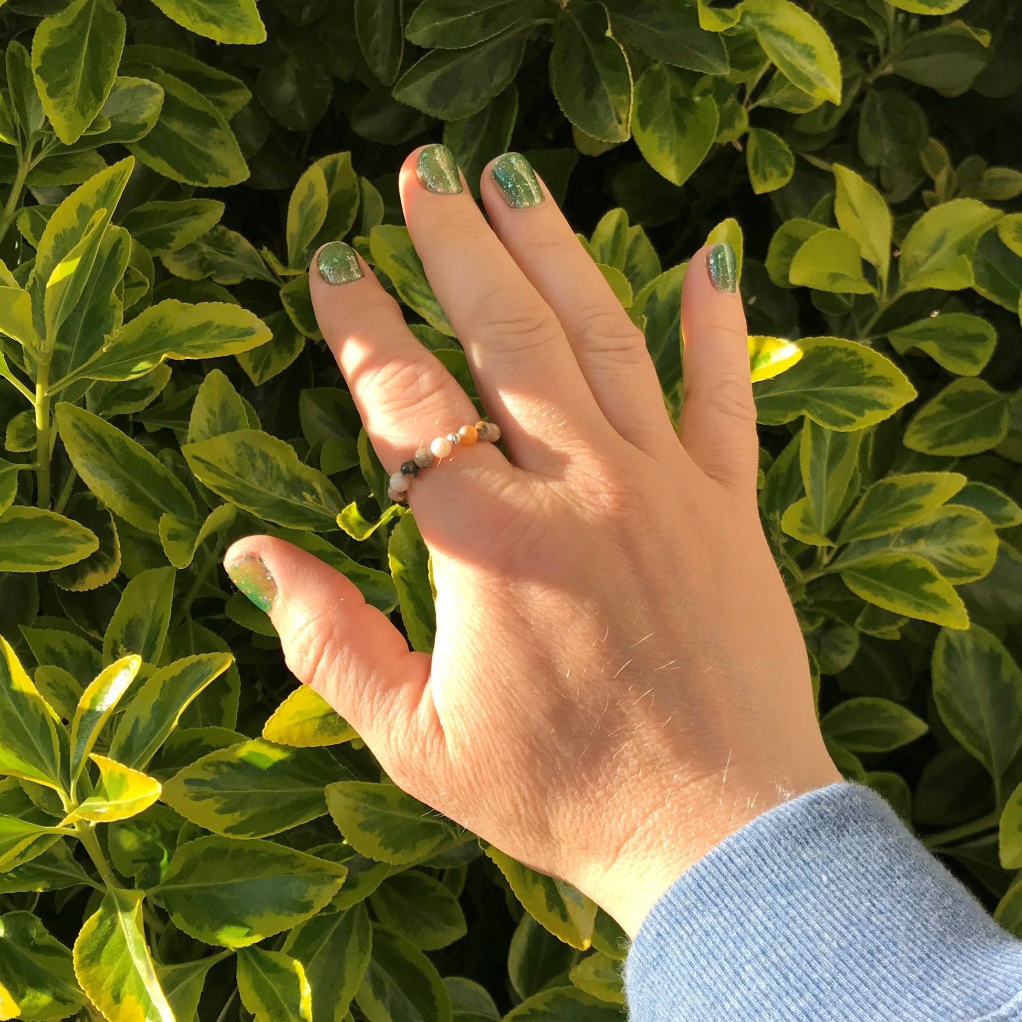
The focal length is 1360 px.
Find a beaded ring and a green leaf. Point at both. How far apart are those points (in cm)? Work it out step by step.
Beaded ring: pixel (438, 455), depth ≈ 27.3 cm
Green leaf: pixel (178, 337), depth ≈ 28.1 cm
Offset in the image plane ≈ 6.0 cm
Depth offset = 28.1 − 27.3 = 0.8 cm
Total distance = √(offset in the image plane² + depth offset²) = √(6.0² + 0.8²) = 6.1 cm
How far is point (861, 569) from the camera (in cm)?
33.5
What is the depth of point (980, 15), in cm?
38.3
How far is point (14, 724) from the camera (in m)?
0.259
